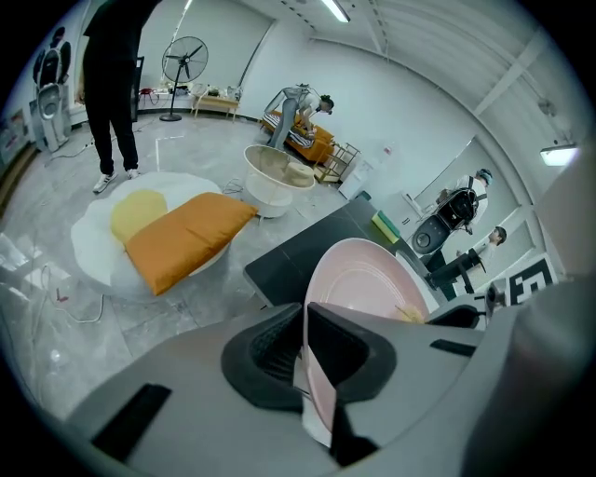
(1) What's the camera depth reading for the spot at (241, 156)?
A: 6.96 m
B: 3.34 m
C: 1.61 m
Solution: C: 1.61 m
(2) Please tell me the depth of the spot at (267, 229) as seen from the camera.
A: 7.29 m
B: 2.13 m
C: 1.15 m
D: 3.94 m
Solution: C: 1.15 m
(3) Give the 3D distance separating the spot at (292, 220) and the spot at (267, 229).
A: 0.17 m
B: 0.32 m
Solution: B: 0.32 m
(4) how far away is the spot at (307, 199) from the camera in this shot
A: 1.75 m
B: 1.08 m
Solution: A: 1.75 m
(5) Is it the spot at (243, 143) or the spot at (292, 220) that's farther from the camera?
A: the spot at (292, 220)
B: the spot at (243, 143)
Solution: B: the spot at (243, 143)
